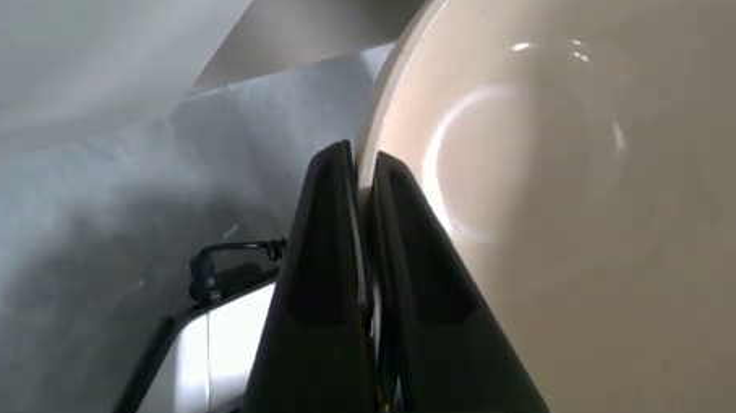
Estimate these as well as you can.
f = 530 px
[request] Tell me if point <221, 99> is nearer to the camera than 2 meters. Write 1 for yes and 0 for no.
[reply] 1
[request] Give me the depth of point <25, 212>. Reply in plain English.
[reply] The distance from the camera to point <25, 212> comes out to 0.596 meters.
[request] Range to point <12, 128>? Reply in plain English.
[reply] The distance from the camera to point <12, 128> is 0.390 meters.
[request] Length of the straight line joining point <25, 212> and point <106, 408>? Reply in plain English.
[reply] The estimated distance from point <106, 408> to point <25, 212> is 0.261 meters.
